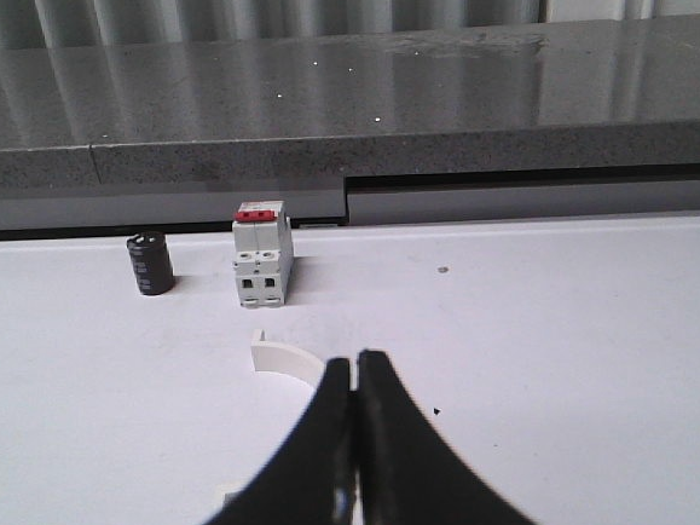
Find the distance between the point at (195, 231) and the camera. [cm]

60.1

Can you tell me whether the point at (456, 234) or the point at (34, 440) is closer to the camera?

point at (34, 440)

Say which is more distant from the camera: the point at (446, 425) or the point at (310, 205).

point at (310, 205)

